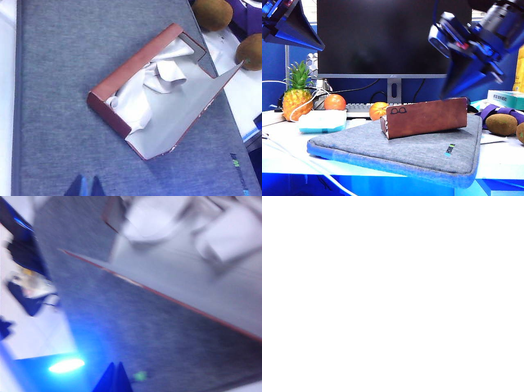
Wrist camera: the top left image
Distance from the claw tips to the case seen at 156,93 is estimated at 25 cm.
